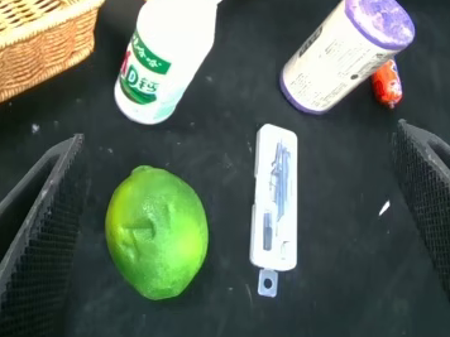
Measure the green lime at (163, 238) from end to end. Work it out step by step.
Real span ≈ 7.1 cm
Edge pixels: (110, 199), (201, 267)
Span in the image = √((201 - 110)² + (267 - 199)²) = 114 px
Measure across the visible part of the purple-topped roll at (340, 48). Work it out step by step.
Real span ≈ 6.0 cm
Edge pixels: (319, 27), (368, 76)
Span in the image = √((368 - 319)² + (76 - 27)²) = 69 px
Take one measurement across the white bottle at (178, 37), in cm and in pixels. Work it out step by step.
Real span ≈ 4.9 cm
Edge pixels: (136, 23), (210, 48)
Span in the image = √((210 - 136)² + (48 - 23)²) = 78 px
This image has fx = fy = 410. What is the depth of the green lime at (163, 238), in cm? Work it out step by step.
Depth = focal length · real span / span in the image = 410 · 7.1 / 114 = 25.5 cm
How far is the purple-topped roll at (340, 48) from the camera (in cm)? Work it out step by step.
Depth = focal length · real span / span in the image = 410 · 6.0 / 69 = 35.7 cm
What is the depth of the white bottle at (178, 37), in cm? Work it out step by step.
Depth = focal length · real span / span in the image = 410 · 4.9 / 78 = 25.8 cm
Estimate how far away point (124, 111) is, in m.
0.33
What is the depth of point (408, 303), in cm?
35.8
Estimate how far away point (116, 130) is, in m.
0.32
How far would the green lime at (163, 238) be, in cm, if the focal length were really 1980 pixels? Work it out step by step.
Depth = focal length · real span / span in the image = 1980 · 7.1 / 114 = 123.3 cm
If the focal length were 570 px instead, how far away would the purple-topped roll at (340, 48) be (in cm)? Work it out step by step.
Depth = focal length · real span / span in the image = 570 · 6.0 / 69 = 49.6 cm
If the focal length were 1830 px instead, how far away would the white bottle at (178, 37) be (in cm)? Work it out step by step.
Depth = focal length · real span / span in the image = 1830 · 4.9 / 78 = 115.0 cm
